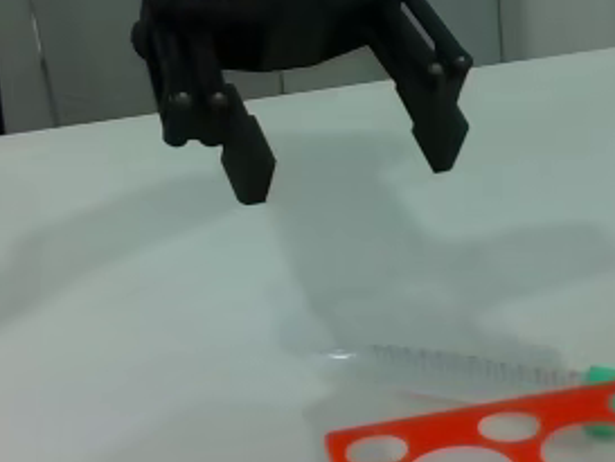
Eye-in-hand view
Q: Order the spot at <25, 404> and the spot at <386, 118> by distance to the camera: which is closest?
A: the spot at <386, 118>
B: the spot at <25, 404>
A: B
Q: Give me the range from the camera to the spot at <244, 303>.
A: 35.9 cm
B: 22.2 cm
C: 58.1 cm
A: C
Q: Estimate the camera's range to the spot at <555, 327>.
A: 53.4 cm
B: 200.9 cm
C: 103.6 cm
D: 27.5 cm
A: A
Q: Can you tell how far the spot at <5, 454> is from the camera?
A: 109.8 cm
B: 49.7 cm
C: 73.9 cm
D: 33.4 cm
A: B
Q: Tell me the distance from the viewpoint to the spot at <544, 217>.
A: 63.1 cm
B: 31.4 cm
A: A
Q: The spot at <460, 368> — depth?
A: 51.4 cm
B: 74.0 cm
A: A
